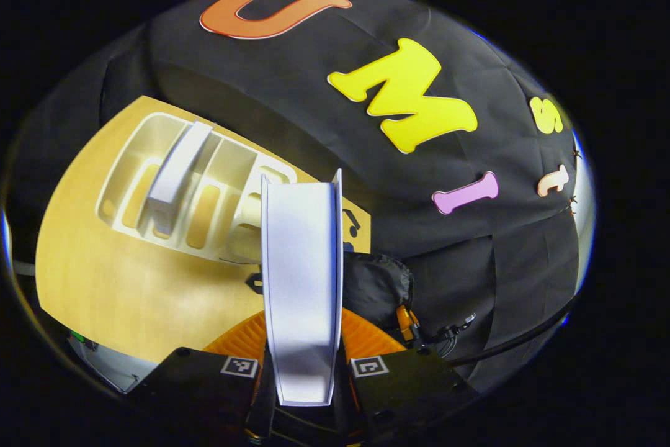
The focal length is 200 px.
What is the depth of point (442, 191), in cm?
59.9
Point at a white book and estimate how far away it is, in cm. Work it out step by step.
Location: (302, 273)
Edges: (262, 288), (342, 288)
Apparent size = 342 − 262 = 80 px
Physical size ≈ 4.1 cm
Depth = focal length × physical size ÷ apparent size = 200 × 4.1 ÷ 80 = 10.2 cm
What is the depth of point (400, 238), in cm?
80.5
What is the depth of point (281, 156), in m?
0.632
